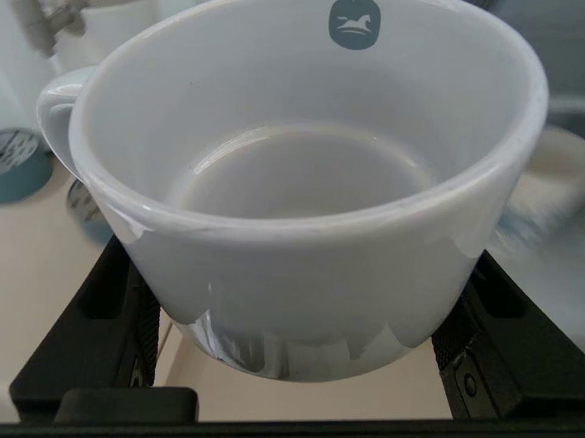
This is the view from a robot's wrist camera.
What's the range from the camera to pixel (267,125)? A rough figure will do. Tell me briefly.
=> The depth of pixel (267,125) is 12 cm.
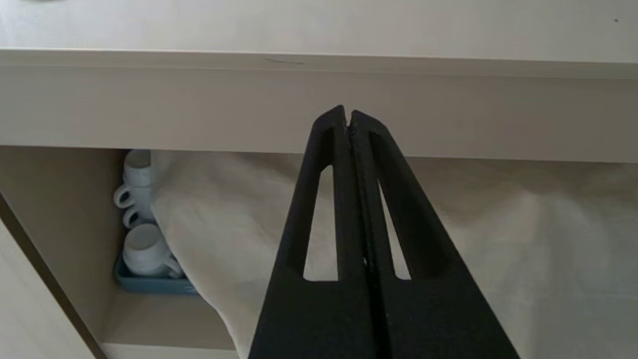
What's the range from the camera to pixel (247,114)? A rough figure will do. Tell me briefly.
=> The depth of pixel (247,114) is 40 cm.
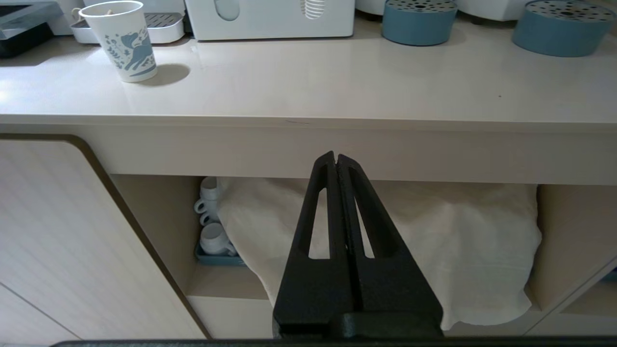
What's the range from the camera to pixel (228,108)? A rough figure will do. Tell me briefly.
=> The depth of pixel (228,108) is 39 cm.
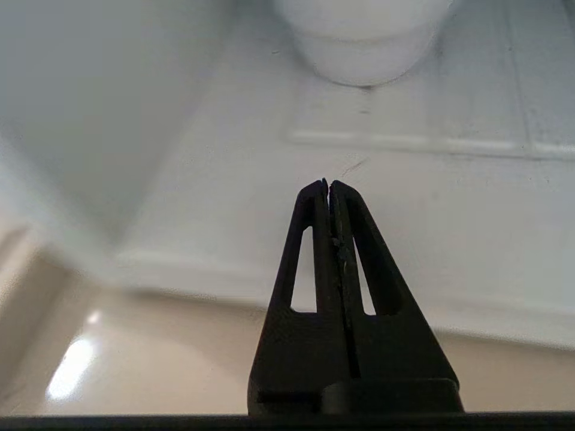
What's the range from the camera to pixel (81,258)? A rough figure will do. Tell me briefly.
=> The depth of pixel (81,258) is 16 cm.
